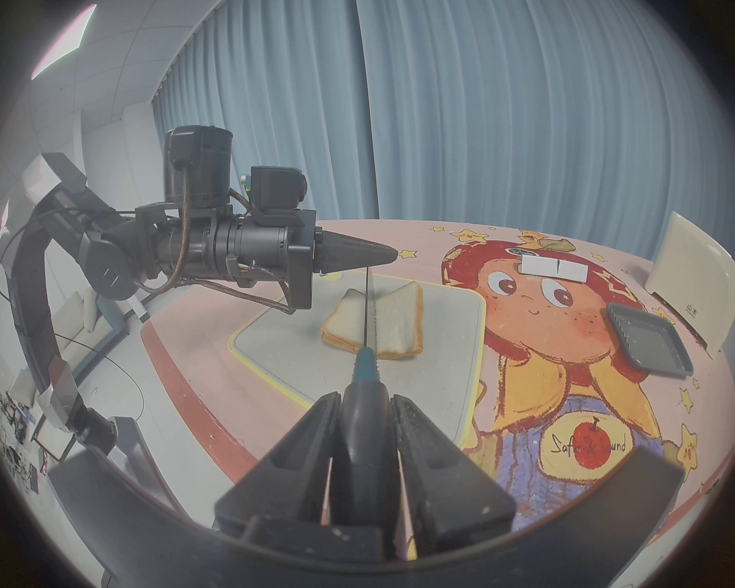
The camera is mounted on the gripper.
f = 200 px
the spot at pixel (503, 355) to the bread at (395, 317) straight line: 108 millimeters
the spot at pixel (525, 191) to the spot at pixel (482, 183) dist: 204 millimeters
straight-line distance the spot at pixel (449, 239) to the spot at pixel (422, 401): 344 millimeters
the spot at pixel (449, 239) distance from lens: 387 millimeters
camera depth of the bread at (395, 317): 184 millimeters
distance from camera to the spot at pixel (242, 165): 1193 millimeters
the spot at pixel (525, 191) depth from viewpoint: 691 millimeters
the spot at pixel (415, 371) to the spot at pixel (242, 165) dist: 1755 millimeters
